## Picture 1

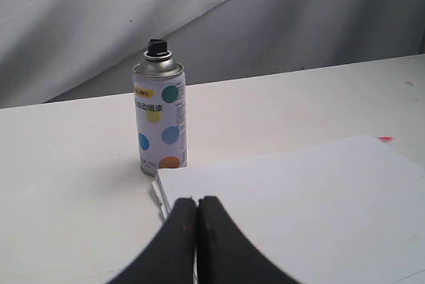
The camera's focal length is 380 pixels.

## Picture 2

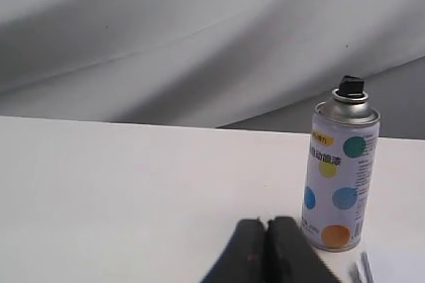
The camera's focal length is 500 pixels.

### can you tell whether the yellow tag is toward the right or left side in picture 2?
right

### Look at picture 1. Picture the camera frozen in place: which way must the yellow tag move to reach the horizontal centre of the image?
right

